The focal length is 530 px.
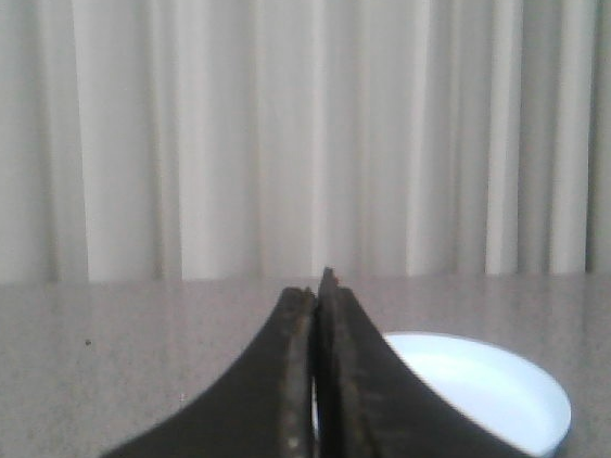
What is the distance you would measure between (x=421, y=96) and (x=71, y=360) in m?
0.514

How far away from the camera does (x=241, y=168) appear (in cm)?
73.7

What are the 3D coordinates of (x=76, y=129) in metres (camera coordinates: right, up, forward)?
(-0.307, 0.134, 0.722)

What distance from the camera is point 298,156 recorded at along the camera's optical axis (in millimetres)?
727

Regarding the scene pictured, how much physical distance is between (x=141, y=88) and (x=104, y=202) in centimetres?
16.3

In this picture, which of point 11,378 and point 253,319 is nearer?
point 11,378

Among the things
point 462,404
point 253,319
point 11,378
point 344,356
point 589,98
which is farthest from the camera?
point 589,98

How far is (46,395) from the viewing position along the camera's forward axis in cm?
43.8

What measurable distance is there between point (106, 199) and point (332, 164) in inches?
12.29

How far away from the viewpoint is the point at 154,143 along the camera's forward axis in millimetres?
739

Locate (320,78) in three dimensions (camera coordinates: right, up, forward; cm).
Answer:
(2.0, 20.0, 69.9)

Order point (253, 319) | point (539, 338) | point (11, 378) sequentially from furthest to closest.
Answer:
1. point (253, 319)
2. point (539, 338)
3. point (11, 378)

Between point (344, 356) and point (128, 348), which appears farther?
point (128, 348)

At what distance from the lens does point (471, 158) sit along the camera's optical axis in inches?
28.67

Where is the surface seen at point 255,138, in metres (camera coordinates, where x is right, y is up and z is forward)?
(-0.070, 0.126, 0.738)

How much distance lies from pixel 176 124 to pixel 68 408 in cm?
41.6

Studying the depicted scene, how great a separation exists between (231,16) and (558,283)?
55.1 centimetres

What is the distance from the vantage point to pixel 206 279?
0.753 meters

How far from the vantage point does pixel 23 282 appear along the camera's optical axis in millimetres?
764

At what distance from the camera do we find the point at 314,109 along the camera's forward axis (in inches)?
27.85

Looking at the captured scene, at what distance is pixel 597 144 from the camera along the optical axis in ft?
2.372

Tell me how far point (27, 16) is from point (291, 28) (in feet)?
1.149

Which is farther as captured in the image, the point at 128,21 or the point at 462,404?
the point at 128,21
